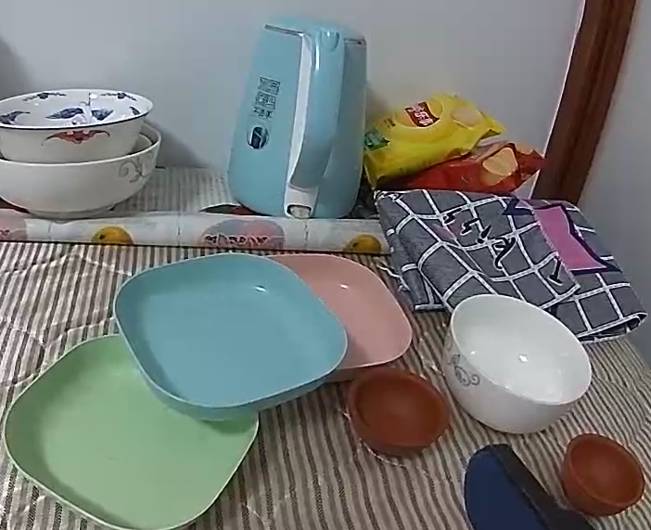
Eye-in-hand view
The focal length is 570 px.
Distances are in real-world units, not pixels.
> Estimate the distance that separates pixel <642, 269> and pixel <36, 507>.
They're about 742 millimetres apart.
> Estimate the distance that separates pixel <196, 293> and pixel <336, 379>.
They're about 121 millimetres apart.
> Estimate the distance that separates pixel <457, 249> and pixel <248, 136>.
They're about 239 millimetres apart.
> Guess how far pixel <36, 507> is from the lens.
282 millimetres, roughly.
